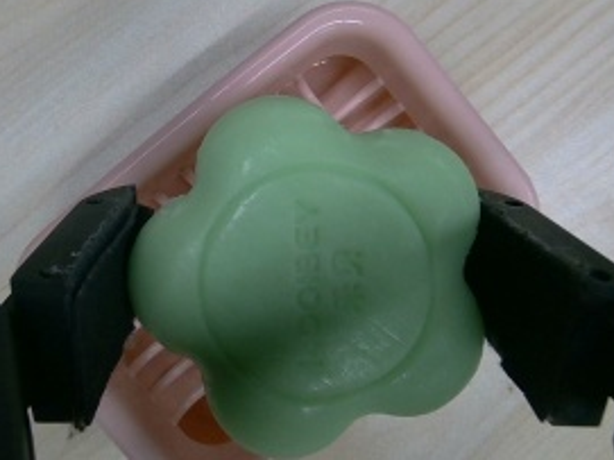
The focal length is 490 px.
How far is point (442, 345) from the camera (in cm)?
8.2
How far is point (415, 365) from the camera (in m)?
0.082
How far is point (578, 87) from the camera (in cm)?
15.5
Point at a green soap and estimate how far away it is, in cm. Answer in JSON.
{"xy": [297, 284], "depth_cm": 7.8}
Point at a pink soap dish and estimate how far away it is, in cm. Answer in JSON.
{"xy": [347, 60], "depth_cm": 13.6}
